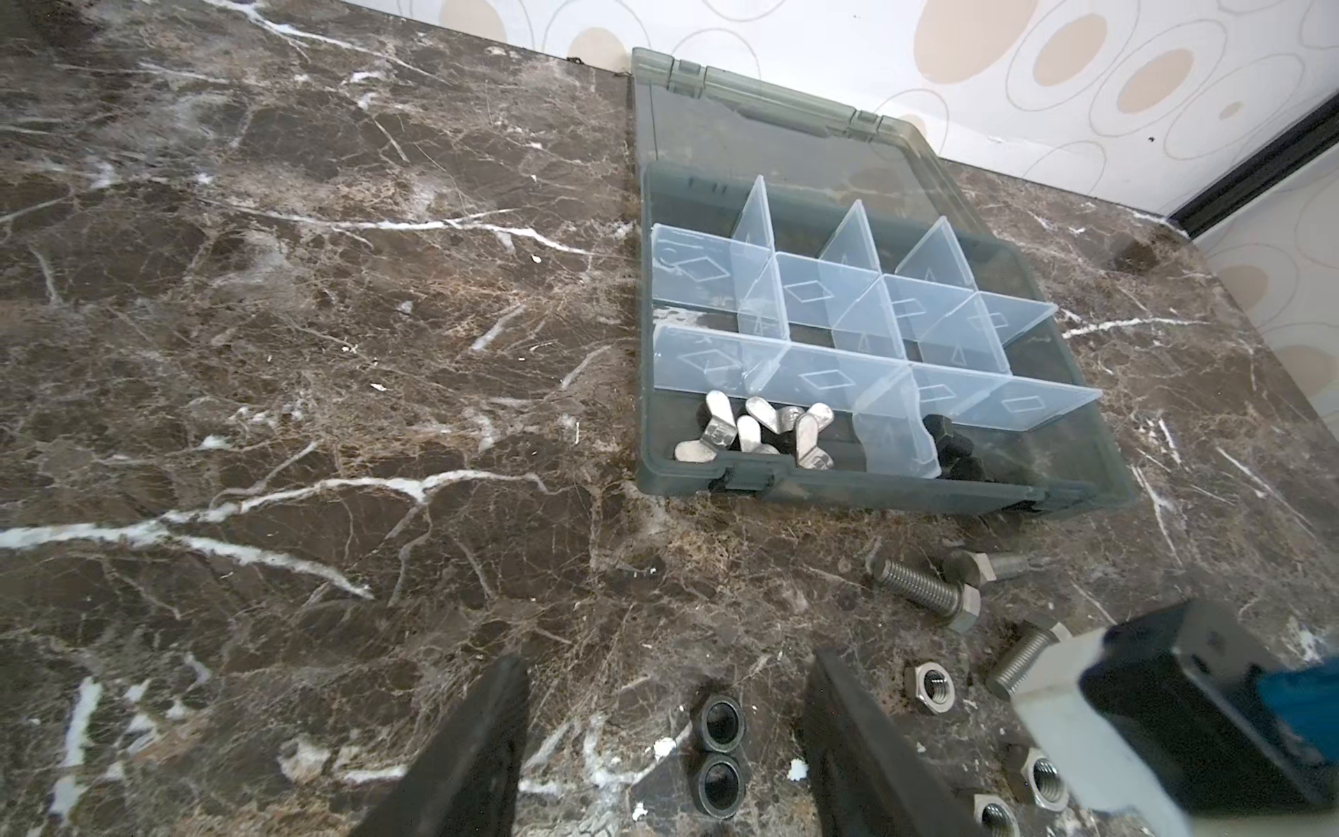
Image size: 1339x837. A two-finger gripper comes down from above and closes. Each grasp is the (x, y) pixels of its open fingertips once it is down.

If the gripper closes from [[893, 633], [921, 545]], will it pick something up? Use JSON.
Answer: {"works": false, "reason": "blocked"}

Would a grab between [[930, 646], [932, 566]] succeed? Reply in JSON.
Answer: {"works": true}

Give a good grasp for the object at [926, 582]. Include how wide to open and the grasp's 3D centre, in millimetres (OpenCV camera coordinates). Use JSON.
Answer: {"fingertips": [[909, 625], [921, 559]], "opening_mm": 37, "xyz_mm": [140, 91, 260]}

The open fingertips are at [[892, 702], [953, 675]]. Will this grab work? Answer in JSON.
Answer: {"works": true}

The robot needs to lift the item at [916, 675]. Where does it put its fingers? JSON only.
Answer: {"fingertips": [[914, 640], [935, 741]]}

